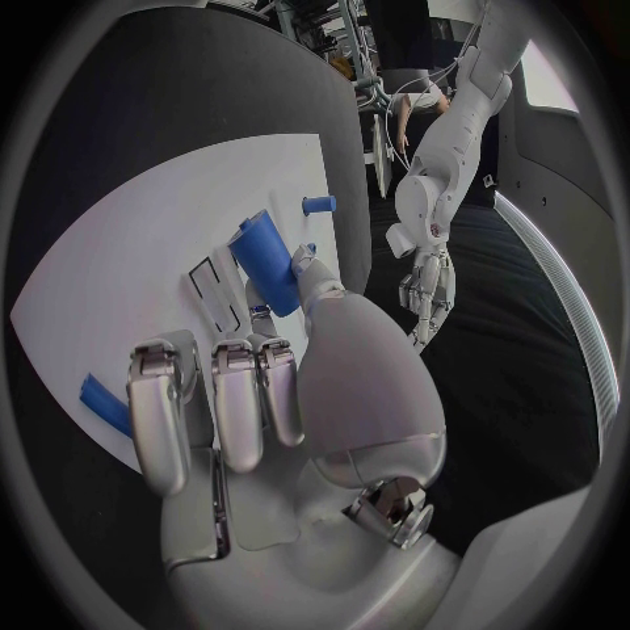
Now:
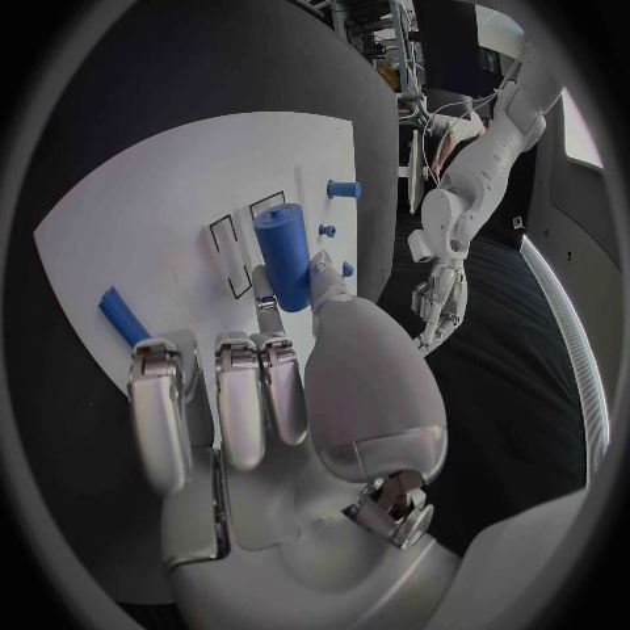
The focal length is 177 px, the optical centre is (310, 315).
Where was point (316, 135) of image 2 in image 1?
[284, 152]
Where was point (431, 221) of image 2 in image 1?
[407, 211]
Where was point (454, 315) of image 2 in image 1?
[445, 301]
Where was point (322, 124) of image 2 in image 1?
[287, 138]
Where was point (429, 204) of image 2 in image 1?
[403, 193]
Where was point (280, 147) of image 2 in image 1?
[247, 178]
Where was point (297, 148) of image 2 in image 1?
[265, 173]
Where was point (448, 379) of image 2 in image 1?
[442, 353]
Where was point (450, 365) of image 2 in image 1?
[443, 338]
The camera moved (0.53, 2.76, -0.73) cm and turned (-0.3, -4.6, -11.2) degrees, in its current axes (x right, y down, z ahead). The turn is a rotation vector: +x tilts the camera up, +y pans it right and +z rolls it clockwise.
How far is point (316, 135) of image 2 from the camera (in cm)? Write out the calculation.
In image 1: (284, 152)
Lens distortion: too large to triangulate
Depth by eye ≈ 18.9 cm
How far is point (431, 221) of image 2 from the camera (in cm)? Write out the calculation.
In image 1: (407, 211)
Lens distortion: too large to triangulate
Depth by eye ≈ 26.7 cm
